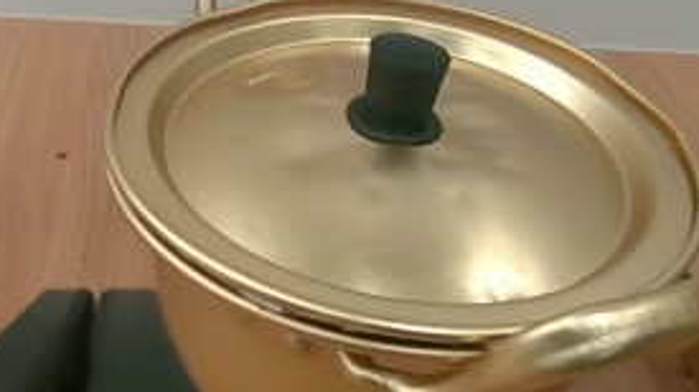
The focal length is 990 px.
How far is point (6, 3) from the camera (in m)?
0.50
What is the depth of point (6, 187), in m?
0.38
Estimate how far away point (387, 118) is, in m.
0.28
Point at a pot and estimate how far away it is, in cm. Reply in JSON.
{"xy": [410, 215], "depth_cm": 25.5}
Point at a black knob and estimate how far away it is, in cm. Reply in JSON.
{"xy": [395, 113], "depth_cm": 27.6}
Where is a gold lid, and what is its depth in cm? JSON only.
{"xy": [557, 197], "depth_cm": 26.9}
